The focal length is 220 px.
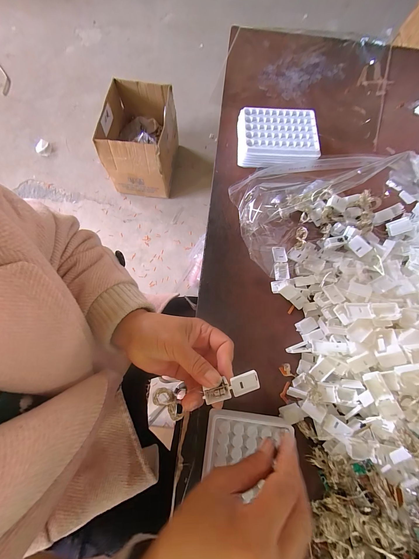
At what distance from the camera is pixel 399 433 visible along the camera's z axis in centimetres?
22.5

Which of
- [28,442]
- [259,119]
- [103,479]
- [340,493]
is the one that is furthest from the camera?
[259,119]

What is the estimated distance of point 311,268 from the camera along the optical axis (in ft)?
1.093

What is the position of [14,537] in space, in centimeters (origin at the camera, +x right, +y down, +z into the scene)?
(-13.7, 18.2, 15.8)

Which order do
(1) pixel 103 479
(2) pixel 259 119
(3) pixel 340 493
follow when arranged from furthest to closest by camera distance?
(2) pixel 259 119, (1) pixel 103 479, (3) pixel 340 493

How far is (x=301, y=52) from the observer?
1.527 feet

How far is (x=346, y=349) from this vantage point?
10.65 inches

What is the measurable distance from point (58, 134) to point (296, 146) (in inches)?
60.51

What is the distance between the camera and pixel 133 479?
0.323 metres

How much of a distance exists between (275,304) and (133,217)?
3.348ft

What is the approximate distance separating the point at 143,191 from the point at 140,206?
75mm

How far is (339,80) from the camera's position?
1.547 feet

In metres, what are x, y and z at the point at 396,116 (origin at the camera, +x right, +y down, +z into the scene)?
(0.376, -0.327, 0.451)

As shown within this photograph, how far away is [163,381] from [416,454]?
663 millimetres

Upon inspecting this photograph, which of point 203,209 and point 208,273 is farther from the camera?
point 203,209

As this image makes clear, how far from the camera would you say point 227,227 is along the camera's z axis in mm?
366

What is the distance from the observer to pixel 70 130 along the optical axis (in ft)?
4.374

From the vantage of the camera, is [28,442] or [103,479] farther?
[103,479]

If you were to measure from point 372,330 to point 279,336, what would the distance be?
0.356ft

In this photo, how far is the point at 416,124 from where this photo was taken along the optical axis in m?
0.444

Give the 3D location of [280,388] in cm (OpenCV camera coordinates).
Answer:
(9.5, 14.6, 30.0)

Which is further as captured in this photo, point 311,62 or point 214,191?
point 311,62

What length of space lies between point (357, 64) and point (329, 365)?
2.003 feet
